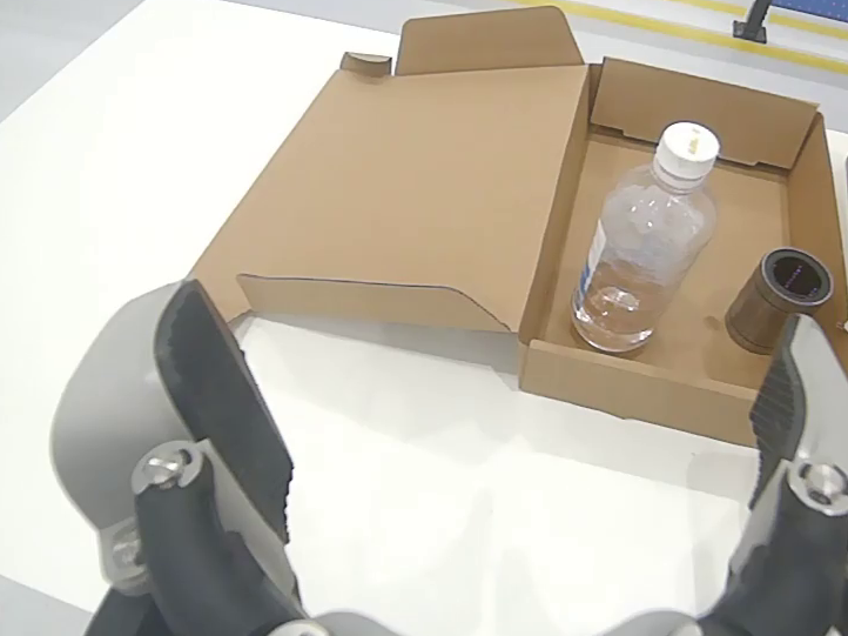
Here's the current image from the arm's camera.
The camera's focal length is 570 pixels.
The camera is 371 mm above the tabletop.
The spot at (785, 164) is 16 mm above the tabletop.
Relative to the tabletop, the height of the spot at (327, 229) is 23 mm.
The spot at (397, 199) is 36 mm above the tabletop.
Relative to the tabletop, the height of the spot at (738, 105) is 57 mm.
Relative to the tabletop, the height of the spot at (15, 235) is 0 mm.
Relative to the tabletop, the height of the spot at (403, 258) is 42 mm.
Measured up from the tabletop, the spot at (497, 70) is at 41 mm.
